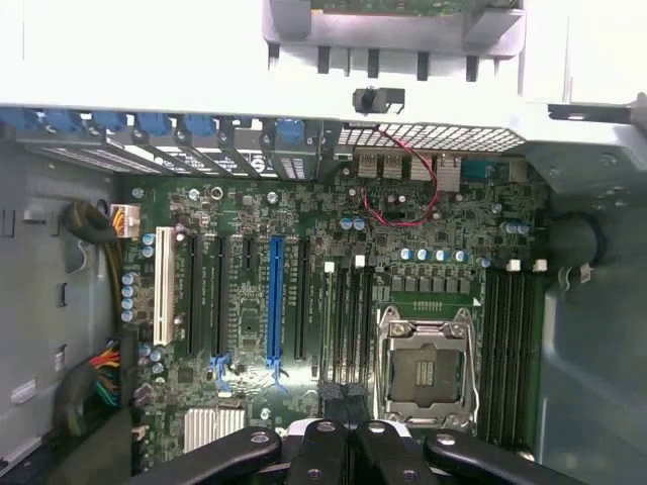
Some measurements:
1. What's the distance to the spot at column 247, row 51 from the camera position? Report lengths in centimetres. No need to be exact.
about 31 centimetres
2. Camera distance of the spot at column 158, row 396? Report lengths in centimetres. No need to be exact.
about 30 centimetres
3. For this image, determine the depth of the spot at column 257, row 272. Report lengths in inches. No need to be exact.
about 12 inches
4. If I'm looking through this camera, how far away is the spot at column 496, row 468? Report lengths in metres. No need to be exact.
about 0.08 metres
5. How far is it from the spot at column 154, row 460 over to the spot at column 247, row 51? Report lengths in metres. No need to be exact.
about 0.33 metres
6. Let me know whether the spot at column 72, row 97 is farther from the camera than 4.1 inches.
yes
